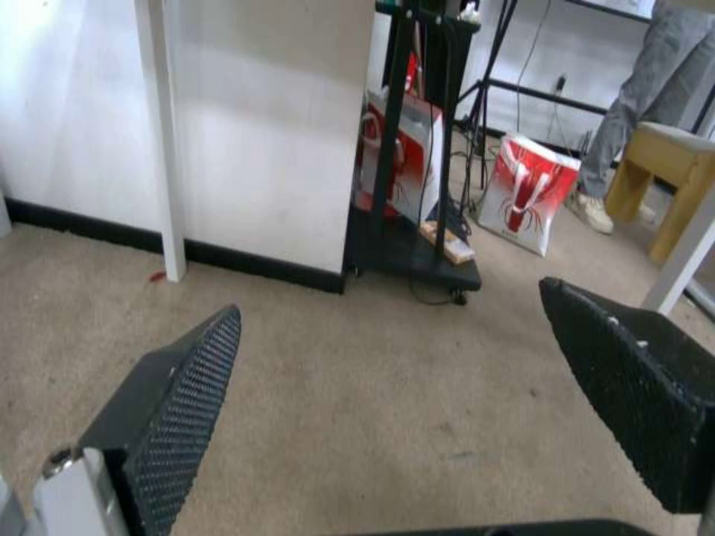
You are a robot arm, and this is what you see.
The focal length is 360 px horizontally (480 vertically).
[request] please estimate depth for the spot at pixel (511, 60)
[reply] The depth is 261.5 centimeters.
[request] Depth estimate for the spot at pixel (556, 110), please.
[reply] About 270.7 centimeters from the camera.
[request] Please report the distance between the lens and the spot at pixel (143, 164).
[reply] Depth: 89.5 centimeters.
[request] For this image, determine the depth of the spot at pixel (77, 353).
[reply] About 71.6 centimeters.
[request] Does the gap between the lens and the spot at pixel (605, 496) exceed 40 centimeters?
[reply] yes
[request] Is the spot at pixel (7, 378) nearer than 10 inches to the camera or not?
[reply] no
